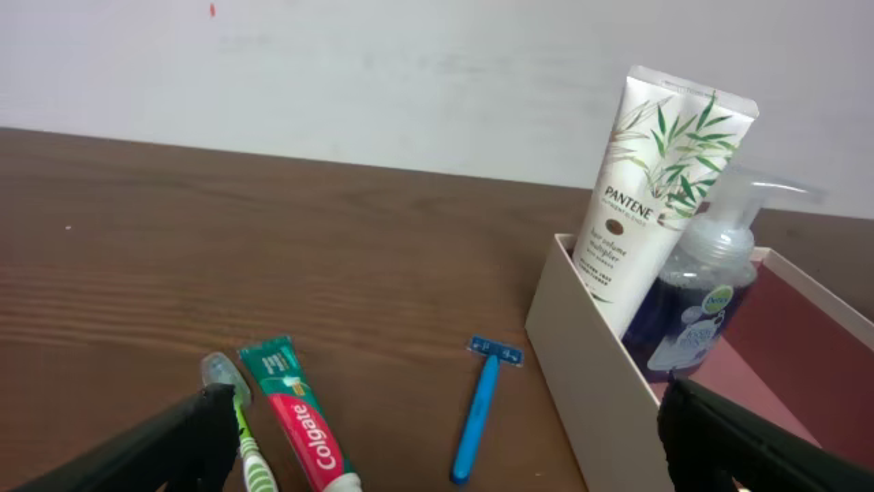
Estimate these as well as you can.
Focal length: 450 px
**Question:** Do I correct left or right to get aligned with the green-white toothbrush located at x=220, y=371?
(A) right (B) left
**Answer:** (B) left

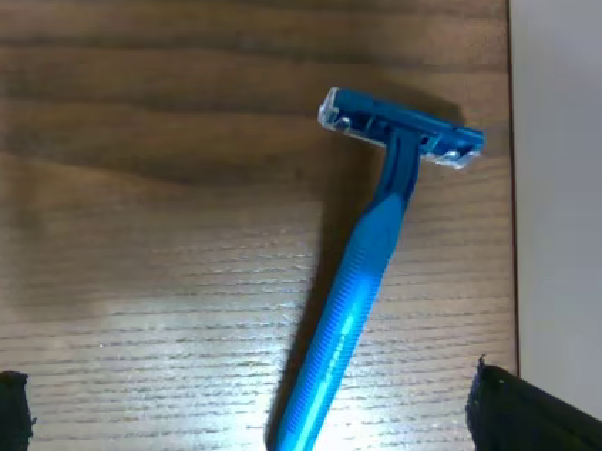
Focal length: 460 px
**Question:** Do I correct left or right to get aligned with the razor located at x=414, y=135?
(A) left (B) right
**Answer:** (B) right

